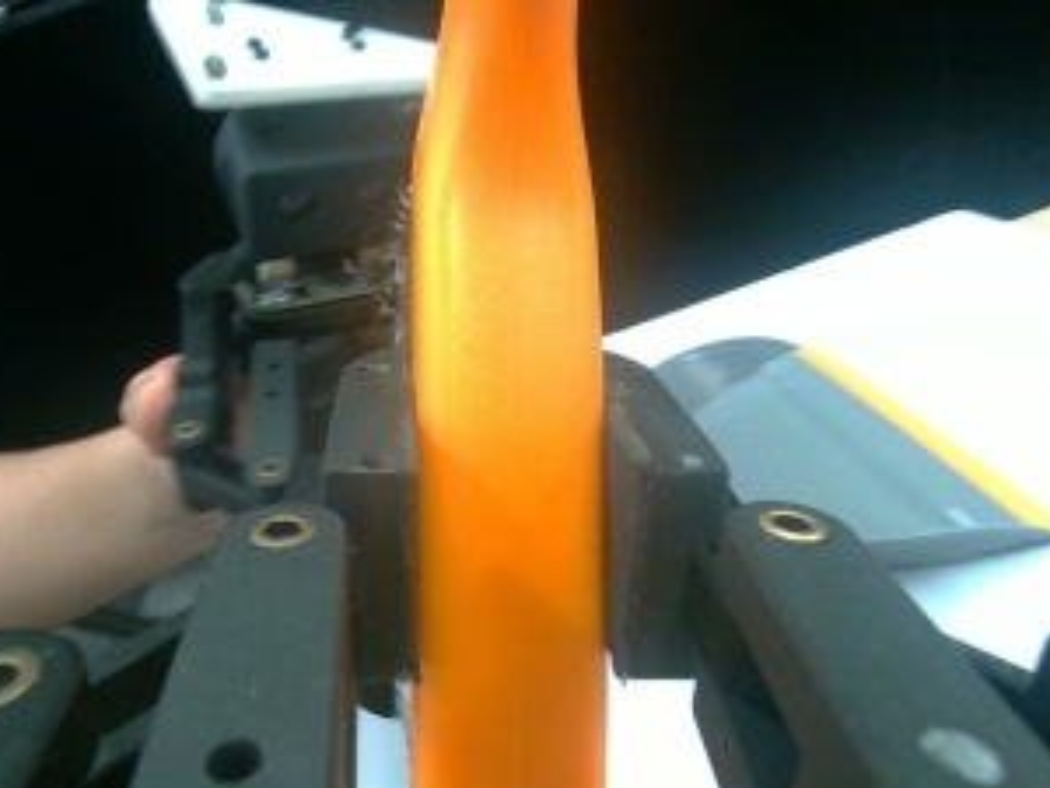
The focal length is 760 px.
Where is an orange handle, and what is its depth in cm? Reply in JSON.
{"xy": [505, 313], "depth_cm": 7.7}
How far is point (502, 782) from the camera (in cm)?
8.3
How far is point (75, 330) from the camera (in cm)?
95.3
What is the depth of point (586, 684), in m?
0.09
